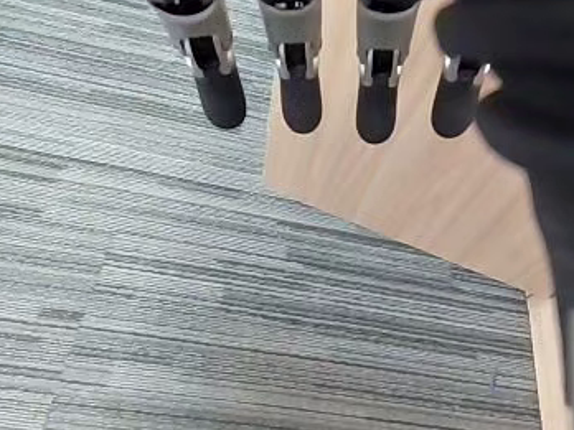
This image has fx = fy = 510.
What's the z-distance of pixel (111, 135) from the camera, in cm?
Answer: 69.4 centimetres
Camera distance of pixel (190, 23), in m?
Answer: 0.124 metres
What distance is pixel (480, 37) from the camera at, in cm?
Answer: 6.2 centimetres
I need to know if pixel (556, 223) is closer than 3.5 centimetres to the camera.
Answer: No
